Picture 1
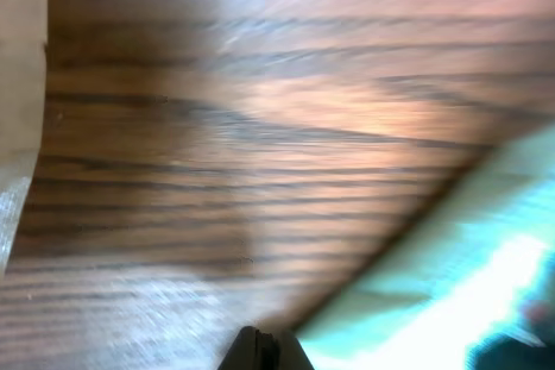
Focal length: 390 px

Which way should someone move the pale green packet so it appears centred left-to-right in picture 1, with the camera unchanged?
left
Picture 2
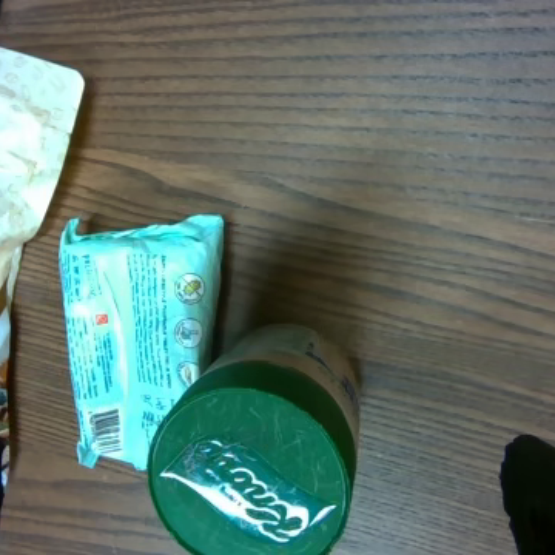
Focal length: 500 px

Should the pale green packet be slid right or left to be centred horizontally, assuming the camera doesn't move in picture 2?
right
